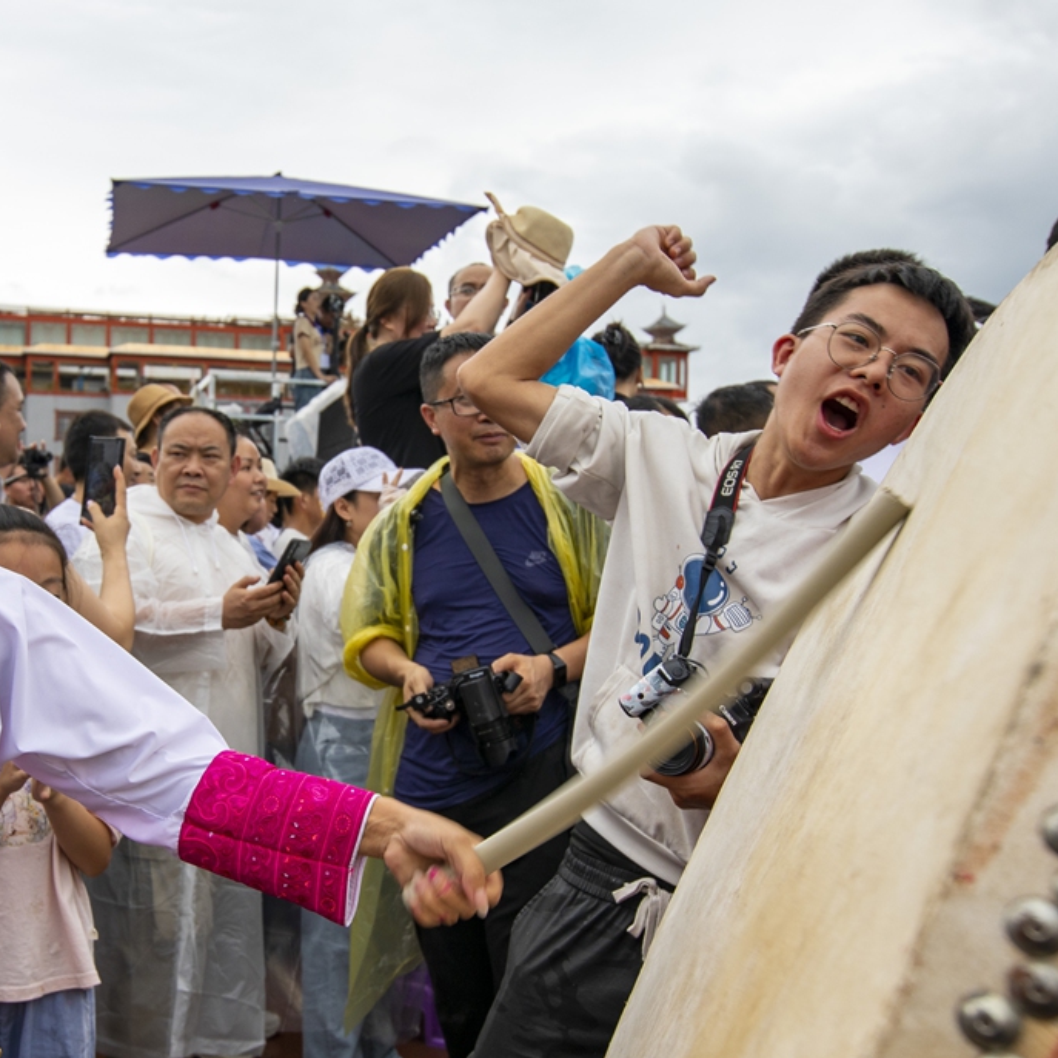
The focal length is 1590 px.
In real life, the black-framed glasses at (869, 348) is about 14 centimeters long.
From where the picture was taken, the wooden drumstick at (699, 692) is about 100 centimeters away.
